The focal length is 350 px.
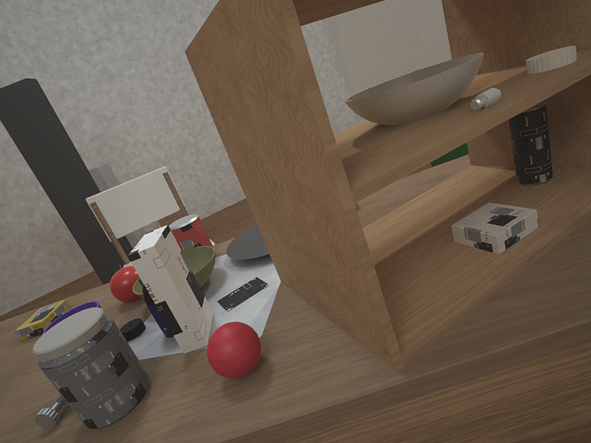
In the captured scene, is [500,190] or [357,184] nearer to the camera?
[357,184]

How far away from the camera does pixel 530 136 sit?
1.880ft

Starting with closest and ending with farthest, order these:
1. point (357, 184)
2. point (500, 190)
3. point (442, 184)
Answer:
point (357, 184), point (500, 190), point (442, 184)

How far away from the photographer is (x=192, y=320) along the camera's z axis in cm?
51.1

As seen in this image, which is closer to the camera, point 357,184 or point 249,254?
point 357,184

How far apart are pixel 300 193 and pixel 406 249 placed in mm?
266

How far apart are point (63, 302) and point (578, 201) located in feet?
3.429

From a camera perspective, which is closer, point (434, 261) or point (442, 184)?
point (434, 261)

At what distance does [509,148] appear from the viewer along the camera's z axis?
2.284ft

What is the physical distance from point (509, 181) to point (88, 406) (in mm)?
745

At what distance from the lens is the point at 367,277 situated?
1.079 ft

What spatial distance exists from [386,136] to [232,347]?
0.321 meters

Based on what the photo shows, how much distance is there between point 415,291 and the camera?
458 millimetres

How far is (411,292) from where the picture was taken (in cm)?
45.9

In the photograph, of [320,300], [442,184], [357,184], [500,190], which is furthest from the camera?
[442,184]

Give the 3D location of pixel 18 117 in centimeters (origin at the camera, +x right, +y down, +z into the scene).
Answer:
(-150.3, -56.6, 191.4)

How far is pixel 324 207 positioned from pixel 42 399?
552 mm

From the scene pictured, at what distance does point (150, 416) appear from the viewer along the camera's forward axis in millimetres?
433

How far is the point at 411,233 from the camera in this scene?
600 millimetres

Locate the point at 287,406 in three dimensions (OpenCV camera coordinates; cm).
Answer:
(-0.8, 19.7, 37.6)

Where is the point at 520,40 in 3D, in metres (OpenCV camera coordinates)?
(0.378, -0.304, 0.594)

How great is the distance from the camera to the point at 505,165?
0.719m

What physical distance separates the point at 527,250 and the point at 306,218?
29.7 cm
